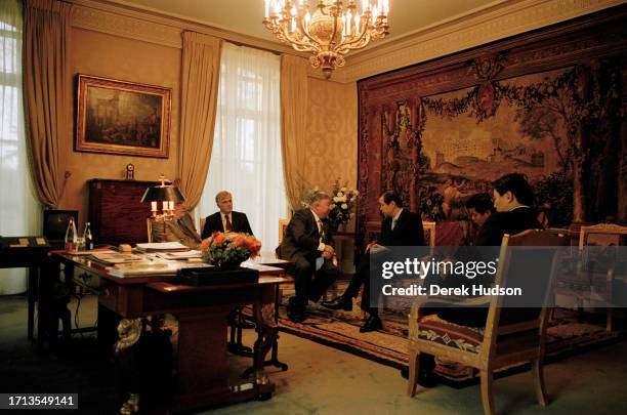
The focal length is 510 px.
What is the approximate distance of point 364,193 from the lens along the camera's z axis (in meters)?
9.46

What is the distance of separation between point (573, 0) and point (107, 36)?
6306 millimetres

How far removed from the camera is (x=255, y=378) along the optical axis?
338cm

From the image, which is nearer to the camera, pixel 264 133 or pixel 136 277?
pixel 136 277

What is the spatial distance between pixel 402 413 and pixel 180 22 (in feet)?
22.4

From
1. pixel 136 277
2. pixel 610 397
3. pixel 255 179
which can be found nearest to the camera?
pixel 136 277

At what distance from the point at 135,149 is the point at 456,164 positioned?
4862 mm

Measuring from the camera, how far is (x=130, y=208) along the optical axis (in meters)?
7.02

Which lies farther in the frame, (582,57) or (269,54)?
(269,54)

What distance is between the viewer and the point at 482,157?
743 centimetres

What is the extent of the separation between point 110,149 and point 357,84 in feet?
15.4

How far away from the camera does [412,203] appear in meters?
8.50

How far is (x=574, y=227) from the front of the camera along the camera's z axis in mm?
6254

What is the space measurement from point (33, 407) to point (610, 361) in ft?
14.8

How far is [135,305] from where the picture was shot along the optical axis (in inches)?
113

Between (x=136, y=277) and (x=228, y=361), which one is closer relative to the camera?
(x=136, y=277)

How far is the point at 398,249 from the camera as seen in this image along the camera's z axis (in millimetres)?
5734

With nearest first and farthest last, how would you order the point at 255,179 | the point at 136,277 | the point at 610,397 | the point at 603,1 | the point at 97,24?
the point at 136,277 < the point at 610,397 < the point at 603,1 < the point at 97,24 < the point at 255,179

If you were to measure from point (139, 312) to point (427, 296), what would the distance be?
73.3 inches

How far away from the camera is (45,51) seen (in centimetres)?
679

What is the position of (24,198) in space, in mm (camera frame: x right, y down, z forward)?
(-3892, -124, 6848)

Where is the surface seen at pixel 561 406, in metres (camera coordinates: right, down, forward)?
(1.64, 1.31, 3.36)

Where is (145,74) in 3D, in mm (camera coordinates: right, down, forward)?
(-2547, -2025, 7742)
